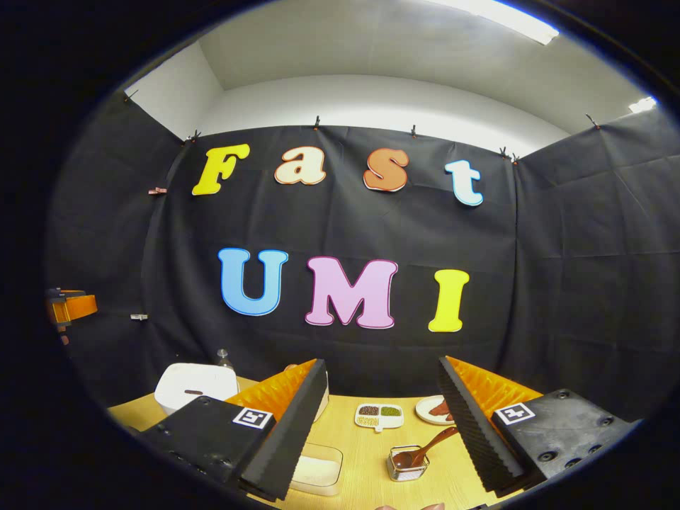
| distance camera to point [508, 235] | 91.7 cm |
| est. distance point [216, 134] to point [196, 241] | 65.3 cm |
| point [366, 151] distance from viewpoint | 100.9 cm |
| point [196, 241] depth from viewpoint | 89.1 cm |
